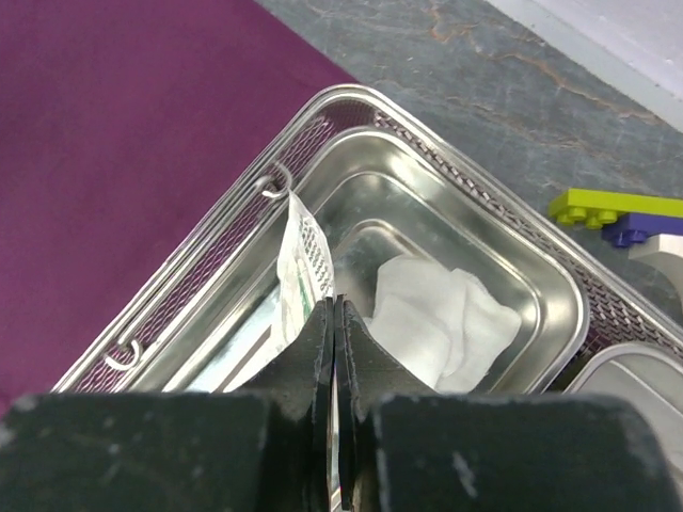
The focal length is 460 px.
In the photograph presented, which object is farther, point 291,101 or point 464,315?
point 291,101

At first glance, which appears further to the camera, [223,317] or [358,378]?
[223,317]

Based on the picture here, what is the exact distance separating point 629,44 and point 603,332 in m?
0.189

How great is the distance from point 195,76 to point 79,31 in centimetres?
9.6

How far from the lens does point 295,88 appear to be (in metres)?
0.303

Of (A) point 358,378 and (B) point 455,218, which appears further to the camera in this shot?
(B) point 455,218

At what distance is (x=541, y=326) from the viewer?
252 mm

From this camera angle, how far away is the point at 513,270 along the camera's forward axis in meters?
0.256

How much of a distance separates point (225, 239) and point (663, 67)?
280 mm

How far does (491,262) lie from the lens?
0.263 m

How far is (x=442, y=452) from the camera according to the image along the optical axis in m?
0.031

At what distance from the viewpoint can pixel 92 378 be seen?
0.218 m

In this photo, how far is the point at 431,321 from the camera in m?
0.251

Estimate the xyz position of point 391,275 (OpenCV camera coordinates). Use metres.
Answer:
(0.029, 0.011, 0.267)

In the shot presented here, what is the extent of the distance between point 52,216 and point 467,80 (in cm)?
28.6

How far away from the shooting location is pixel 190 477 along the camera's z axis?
0.030m

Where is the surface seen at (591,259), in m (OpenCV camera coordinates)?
(0.111, 0.002, 0.204)
